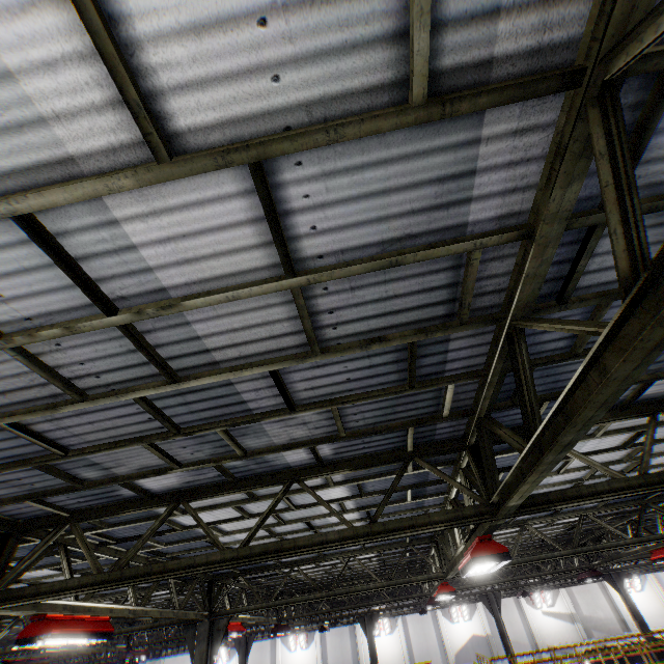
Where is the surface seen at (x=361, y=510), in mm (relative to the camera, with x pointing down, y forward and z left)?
(4011, 7441, -663)

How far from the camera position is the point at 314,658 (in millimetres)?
31578

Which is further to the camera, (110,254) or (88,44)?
(110,254)

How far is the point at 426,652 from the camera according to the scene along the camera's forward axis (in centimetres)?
3062

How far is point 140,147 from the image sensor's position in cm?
183

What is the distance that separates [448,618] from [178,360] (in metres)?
41.6

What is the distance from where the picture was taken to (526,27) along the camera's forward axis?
1654 mm

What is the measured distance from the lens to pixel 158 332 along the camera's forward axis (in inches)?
112

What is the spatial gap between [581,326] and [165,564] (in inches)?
231

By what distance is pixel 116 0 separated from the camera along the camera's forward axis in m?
1.42

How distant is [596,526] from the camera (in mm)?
13391

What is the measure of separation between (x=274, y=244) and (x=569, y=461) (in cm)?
755

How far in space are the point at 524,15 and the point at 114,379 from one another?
398 cm

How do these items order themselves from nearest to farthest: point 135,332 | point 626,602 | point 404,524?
point 135,332 → point 404,524 → point 626,602

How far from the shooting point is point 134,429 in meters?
3.92

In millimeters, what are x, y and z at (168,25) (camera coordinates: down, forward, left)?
(-1379, 1493, 735)

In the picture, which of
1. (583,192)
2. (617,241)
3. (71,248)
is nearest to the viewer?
(617,241)

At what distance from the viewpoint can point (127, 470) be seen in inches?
185

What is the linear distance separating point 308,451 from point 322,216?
377 cm

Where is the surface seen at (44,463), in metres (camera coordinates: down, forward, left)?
(1.62, 4.10, 3.56)

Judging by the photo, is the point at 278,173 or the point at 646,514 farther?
the point at 646,514

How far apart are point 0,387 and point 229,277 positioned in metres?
2.57

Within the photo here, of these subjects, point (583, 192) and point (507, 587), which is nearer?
point (583, 192)
